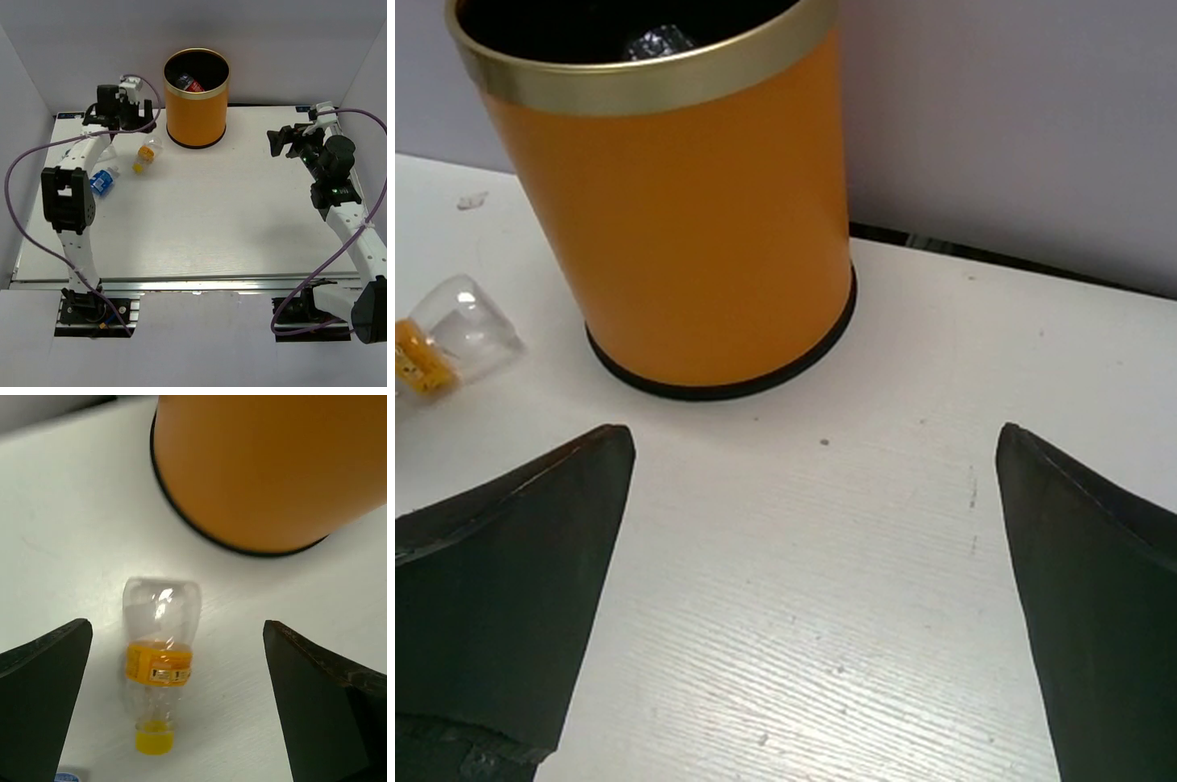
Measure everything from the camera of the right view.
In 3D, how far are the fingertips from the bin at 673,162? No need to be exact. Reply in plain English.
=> I estimate 27 cm.
